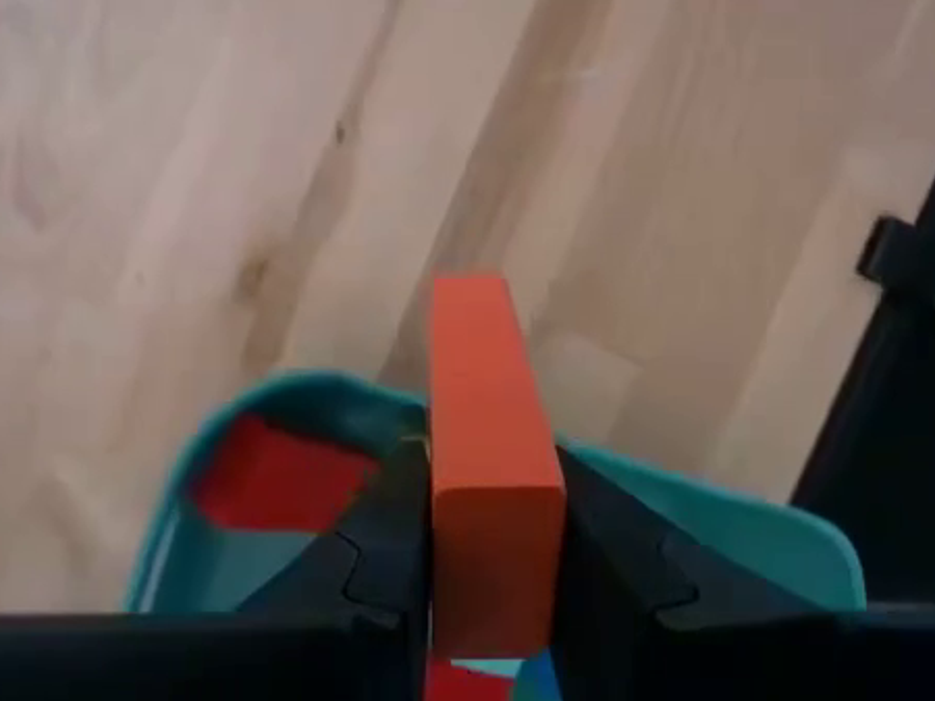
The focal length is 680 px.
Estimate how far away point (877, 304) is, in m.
0.283
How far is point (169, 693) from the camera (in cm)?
3.6
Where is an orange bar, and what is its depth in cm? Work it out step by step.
Position in the image: (499, 502)
Endpoints: (433, 466), (558, 465)
Size in the image = √((558 - 433)² + (466 - 465)²) = 125 px
True size ≈ 1.4 cm
Depth = focal length × true size / size in the image = 680 × 1.4 / 125 = 7.6 cm
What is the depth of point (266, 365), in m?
0.236
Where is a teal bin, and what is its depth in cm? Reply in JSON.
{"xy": [204, 564], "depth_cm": 23.7}
